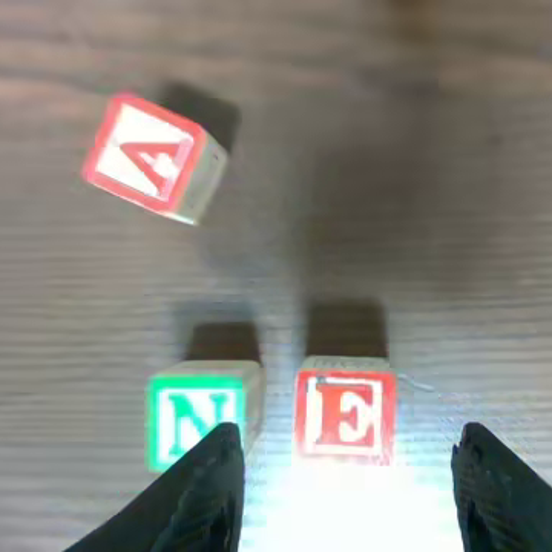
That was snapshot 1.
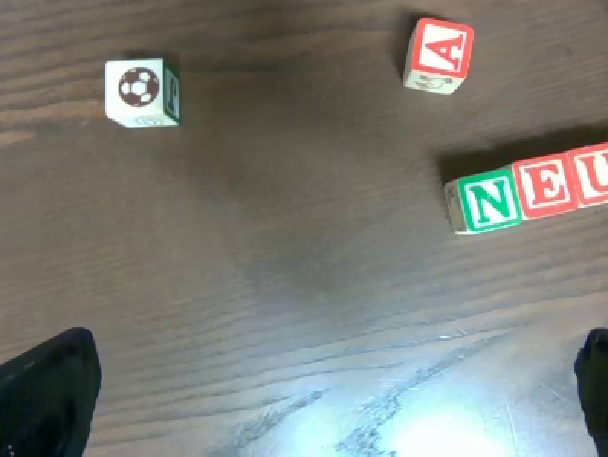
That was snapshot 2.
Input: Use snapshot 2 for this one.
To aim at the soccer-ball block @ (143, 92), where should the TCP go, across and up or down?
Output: 97 millimetres to the left and 2 millimetres up to line up with the soccer-ball block @ (143, 92).
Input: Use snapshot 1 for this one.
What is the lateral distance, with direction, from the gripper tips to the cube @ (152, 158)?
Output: Roughly 58 millimetres to the left for the cube @ (152, 158).
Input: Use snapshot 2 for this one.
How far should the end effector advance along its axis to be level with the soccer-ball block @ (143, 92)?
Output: Looks like 177 millimetres.
